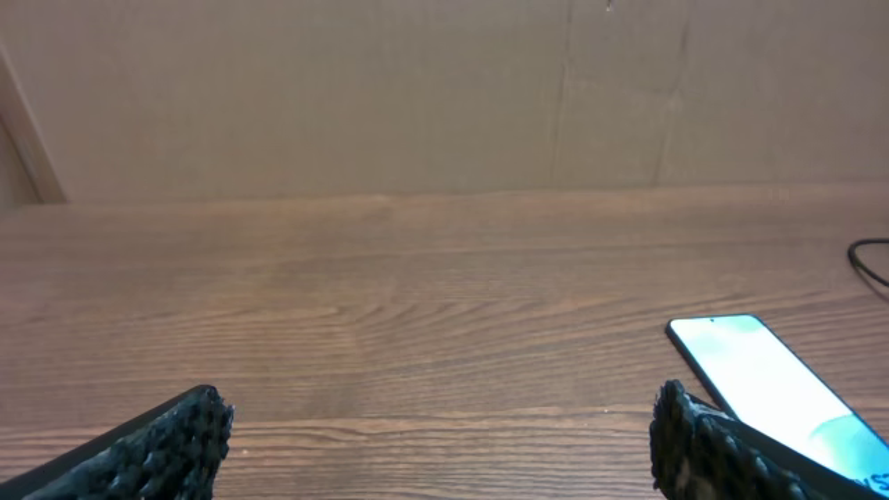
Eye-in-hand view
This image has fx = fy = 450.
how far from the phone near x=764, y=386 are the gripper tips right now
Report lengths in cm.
30.6 centimetres
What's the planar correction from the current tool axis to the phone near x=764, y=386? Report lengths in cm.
right by 21.6 centimetres and down by 14.4 centimetres
